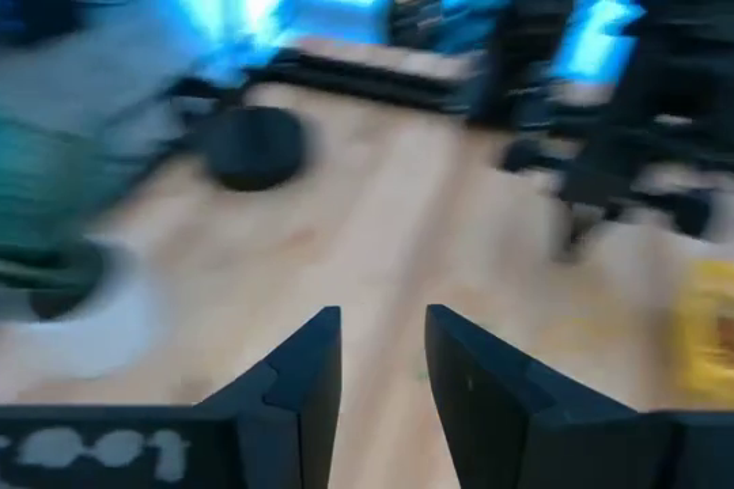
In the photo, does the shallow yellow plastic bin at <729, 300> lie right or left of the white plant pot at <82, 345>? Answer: right
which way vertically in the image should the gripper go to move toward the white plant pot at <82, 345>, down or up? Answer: down
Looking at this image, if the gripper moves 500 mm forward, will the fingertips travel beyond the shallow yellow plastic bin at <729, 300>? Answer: yes
